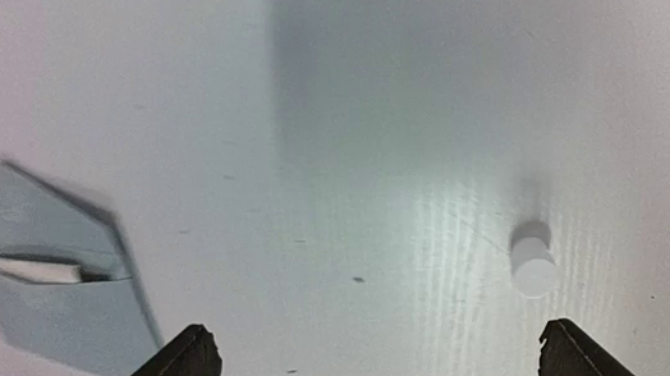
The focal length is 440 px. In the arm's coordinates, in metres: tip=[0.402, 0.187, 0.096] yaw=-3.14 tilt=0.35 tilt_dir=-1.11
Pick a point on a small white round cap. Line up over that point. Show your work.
Small white round cap: pixel (533, 266)
Spot straight below the gripper: (413, 214)
Offset right in the image ≈ 0.053 m
Offset up in the image ≈ -0.020 m
Image right, in the arm's axes = (cos(yaw), sin(yaw)) = (cos(-3.14), sin(-3.14)) = (-1.000, -0.002)
Image up, in the arm's axes = (-sin(yaw), cos(yaw)) = (0.002, -1.000)
Move = offset right * image right + offset up * image up = 0.053 * (-1.000, -0.002) + (-0.020) * (0.002, -1.000) = (-0.053, 0.020) m
Goal = tip + move = (0.402, 0.187) + (-0.053, 0.020) = (0.349, 0.207) m
Distance to move = sqrt((-0.053)^2 + 0.020^2) = 0.057 m
Already lined up (within 0.02 m)? 0.057 >= 0.02, so no
